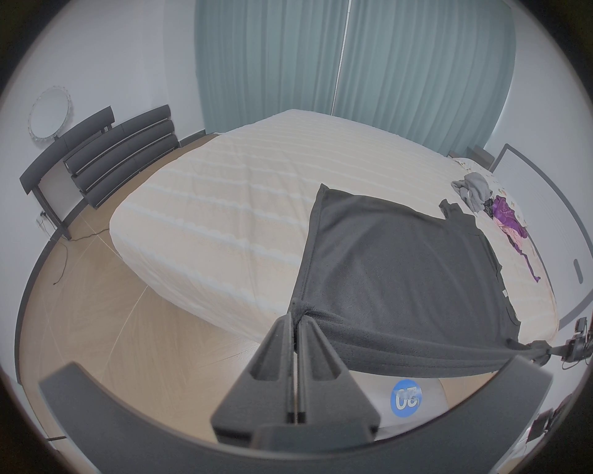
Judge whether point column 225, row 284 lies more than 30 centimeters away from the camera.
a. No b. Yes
a
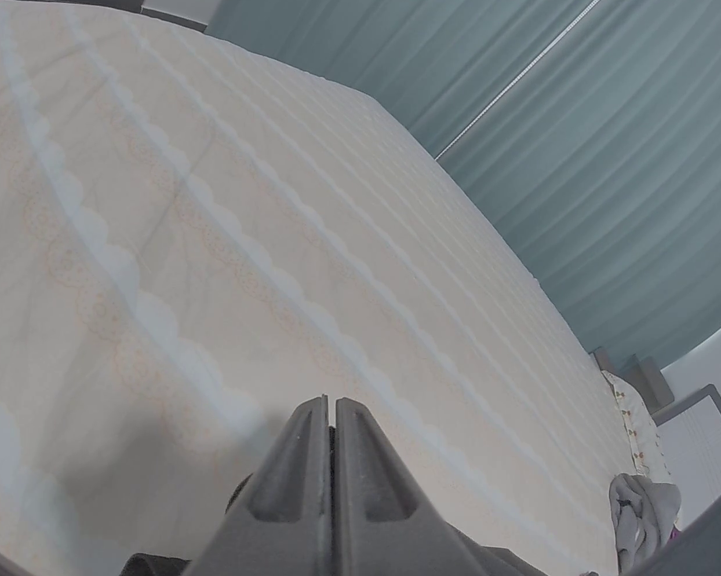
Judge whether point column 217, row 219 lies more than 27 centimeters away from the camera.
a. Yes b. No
b
